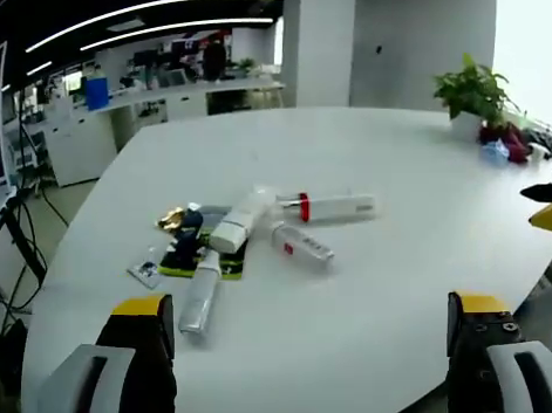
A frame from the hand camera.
Query: What is the range offset of the potted plant seen at <474, 91> behind the white table seen at <396, 254>?
Result: roughly 34.5cm
Query: What is the depth separation between the skincare products seen at <244, 236> and the spot at <141, 54>, the farther of the two?
Result: roughly 354.3cm
Query: Give me the range from the camera to the white bottle seen at <199, 301>.
Result: roughly 23.3cm
Query: So how far away from us is the spot at <271, 345> in this picture?
Result: roughly 21.7cm
Query: Farther one, the spot at <407, 112> or the spot at <460, 221>?
Result: the spot at <407, 112>
